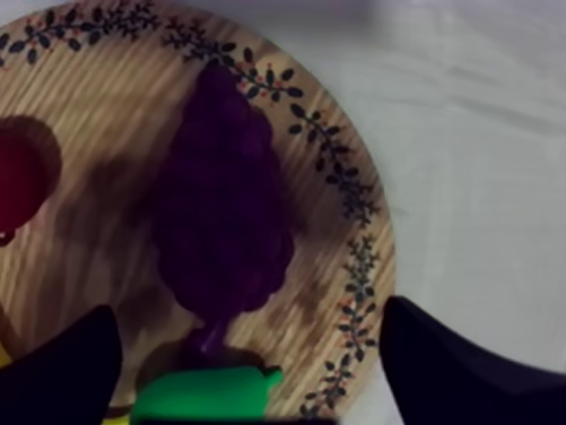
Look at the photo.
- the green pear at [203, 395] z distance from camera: 19.1 cm
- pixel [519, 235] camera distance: 28.7 cm
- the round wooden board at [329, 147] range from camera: 22.7 cm
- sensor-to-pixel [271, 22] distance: 21.3 cm
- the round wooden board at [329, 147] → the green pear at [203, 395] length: 13.9 cm
